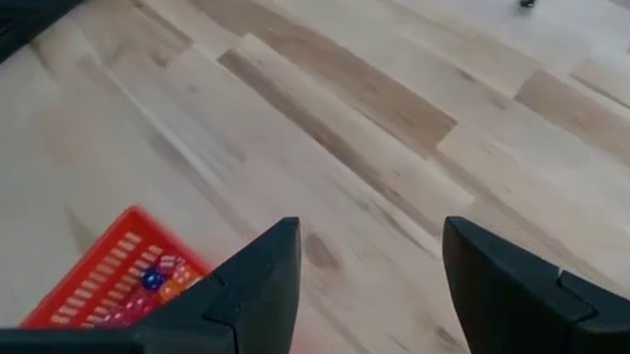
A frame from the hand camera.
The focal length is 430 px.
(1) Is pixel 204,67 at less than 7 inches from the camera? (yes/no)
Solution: No.
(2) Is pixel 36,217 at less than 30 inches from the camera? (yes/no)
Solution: Yes.
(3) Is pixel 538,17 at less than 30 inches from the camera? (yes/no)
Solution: Yes.
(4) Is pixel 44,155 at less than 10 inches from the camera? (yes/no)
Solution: No.
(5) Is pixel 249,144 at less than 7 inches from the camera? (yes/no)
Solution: No.
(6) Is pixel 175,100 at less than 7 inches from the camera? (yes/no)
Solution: No.
